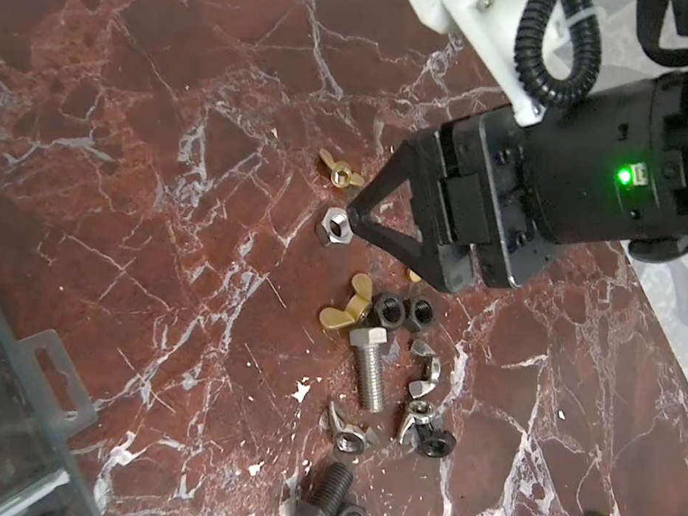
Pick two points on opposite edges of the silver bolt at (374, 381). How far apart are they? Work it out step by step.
Physical size: about 5.2 cm
Edges: (367, 328), (379, 412)
Apparent size = sqrt((379 - 367)^2 + (412 - 328)^2) = 85 px
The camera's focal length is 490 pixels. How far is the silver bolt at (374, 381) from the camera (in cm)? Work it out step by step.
Distance = focal length * physical size / apparent size = 490 * 5.2 / 85 = 30.0 cm
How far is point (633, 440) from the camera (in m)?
0.453
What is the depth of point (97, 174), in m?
0.280
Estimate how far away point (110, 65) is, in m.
0.300
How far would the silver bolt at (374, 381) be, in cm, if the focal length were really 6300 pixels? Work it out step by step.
Distance = focal length * physical size / apparent size = 6300 * 5.2 / 85 = 385.4 cm
